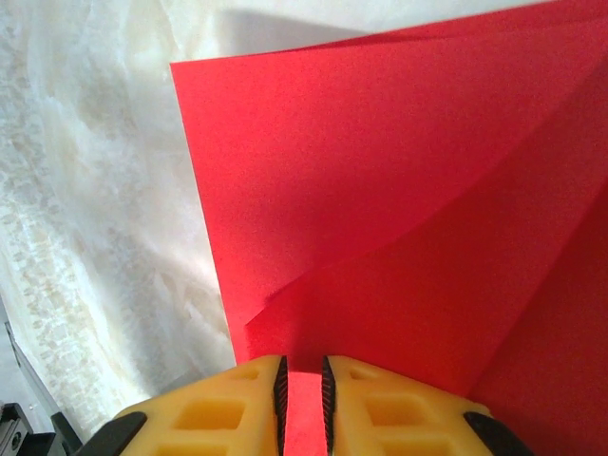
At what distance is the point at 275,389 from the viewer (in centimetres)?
7.9

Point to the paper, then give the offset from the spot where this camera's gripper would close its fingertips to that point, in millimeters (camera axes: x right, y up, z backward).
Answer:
(380, 218), offset (14, 38, 22)

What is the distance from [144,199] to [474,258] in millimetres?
115

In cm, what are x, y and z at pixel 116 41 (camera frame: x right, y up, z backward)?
(-6.1, 6.2, -12.0)

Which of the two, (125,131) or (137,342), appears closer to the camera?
(125,131)

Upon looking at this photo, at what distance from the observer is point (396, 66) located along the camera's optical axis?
0.06 meters

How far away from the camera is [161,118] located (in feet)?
0.37

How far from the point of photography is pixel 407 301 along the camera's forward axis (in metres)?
0.07

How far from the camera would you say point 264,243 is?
3.70 inches

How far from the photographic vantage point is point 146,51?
4.32 inches

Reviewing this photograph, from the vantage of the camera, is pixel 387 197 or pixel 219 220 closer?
pixel 387 197

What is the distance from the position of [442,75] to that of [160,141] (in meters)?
0.09

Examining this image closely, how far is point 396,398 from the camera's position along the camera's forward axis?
0.07 metres

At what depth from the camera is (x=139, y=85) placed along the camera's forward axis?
0.386 feet

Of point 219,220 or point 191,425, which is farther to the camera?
point 219,220

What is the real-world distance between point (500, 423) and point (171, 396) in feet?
0.19

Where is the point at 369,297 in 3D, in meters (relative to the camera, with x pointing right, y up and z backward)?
(0.013, -0.014, -0.078)

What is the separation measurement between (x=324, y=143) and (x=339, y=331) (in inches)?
1.66
